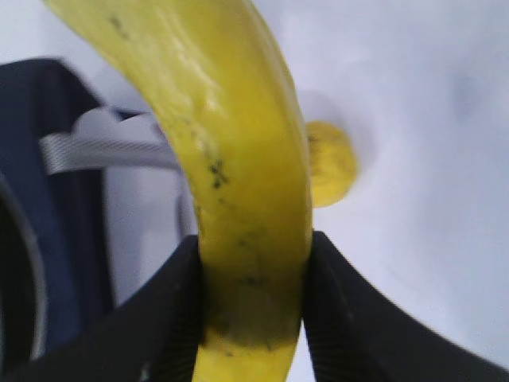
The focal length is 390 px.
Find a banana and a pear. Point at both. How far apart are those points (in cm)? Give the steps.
Banana: at (238, 174), depth ~ 8.3 cm
Pear: at (331, 163), depth ~ 27.8 cm
Offset across the image ~ 5.8 cm
Depth offset = 27.8 - 8.3 = 19.5 cm
Straight-line distance = sqrt(offset across the image**2 + depth offset**2) = sqrt(5.8**2 + 19.5**2) = 20.3 cm
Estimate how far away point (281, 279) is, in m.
0.095
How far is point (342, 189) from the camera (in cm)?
29.0
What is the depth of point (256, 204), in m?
0.086
